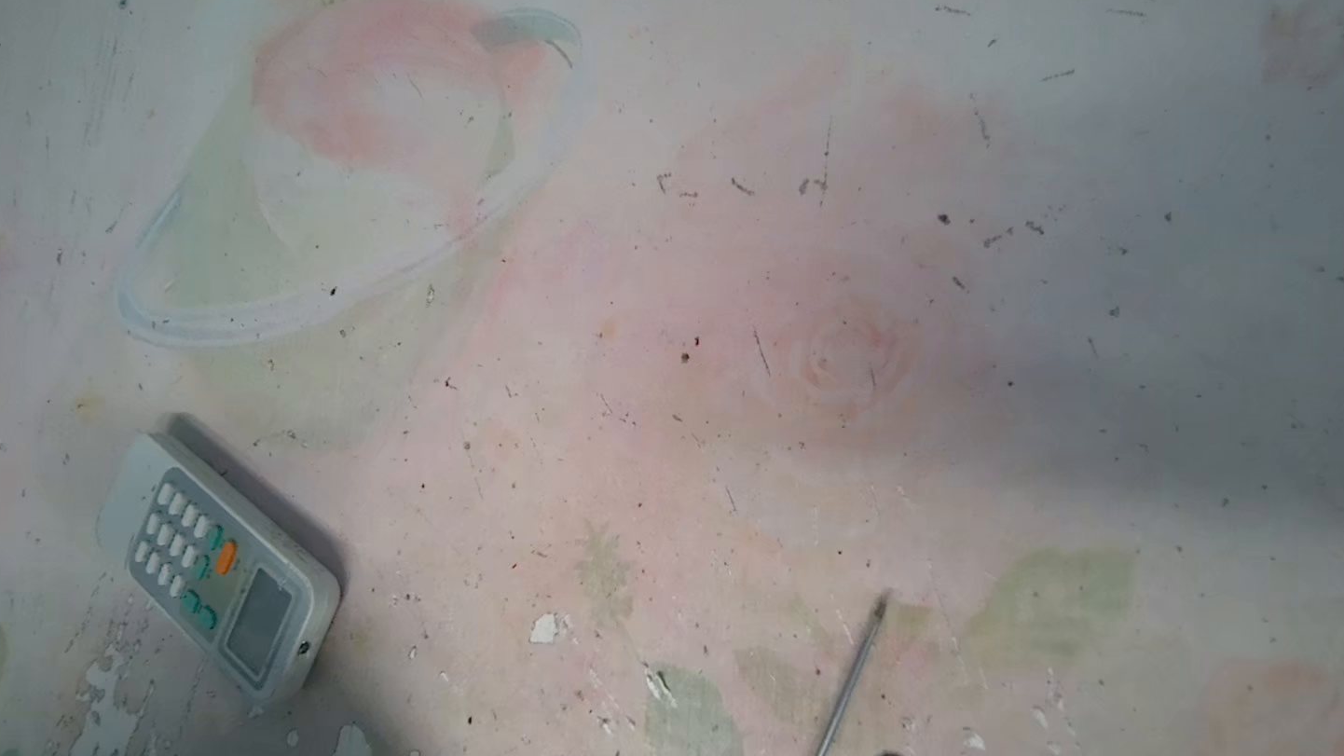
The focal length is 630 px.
Gust hitting the white remote control on its centre-facing side: would it move right or left in the photo? -> left
To centre the white remote control in the frame, would a left or right pan of the camera help? -> left
